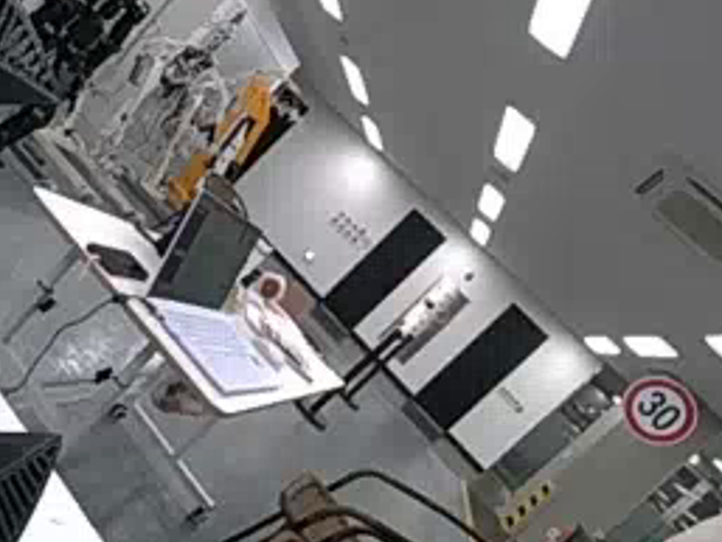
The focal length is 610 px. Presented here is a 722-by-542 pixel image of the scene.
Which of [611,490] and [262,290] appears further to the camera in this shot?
[611,490]

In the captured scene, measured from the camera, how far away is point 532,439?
361.19 inches

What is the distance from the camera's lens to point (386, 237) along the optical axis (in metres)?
8.466

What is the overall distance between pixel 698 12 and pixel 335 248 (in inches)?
236.99

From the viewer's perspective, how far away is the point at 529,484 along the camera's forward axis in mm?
7668

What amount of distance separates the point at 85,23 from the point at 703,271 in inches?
170.68

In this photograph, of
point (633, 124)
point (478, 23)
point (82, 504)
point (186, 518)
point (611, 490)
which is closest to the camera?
point (82, 504)

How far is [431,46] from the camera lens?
5014mm

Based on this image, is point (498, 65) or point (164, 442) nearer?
point (164, 442)

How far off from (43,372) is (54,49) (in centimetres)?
181.1

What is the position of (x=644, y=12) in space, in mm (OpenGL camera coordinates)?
(1271, 1178, -2936)

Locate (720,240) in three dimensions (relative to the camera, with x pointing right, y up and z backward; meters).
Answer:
(2.125, 0.188, -3.949)

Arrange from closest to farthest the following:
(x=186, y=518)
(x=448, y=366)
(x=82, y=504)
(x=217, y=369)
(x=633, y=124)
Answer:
(x=217, y=369) < (x=82, y=504) < (x=186, y=518) < (x=633, y=124) < (x=448, y=366)

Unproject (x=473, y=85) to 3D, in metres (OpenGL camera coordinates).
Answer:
(0.878, 1.492, -5.033)

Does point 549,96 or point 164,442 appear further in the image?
point 549,96

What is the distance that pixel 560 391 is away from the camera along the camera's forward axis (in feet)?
29.926

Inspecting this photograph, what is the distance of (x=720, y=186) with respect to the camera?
11.826 feet

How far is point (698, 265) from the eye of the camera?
462.2 cm

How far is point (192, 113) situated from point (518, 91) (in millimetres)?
2622

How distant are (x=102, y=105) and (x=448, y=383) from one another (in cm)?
597.4

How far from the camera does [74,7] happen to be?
111.18 inches

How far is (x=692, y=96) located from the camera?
3.180 metres

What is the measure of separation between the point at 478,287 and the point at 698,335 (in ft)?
10.893
